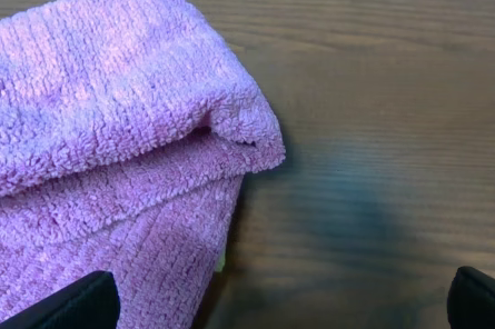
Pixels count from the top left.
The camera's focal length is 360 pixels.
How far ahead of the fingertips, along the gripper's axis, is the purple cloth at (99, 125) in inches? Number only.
2.5
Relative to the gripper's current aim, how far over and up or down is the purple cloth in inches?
2.8 to the left, 0.8 up
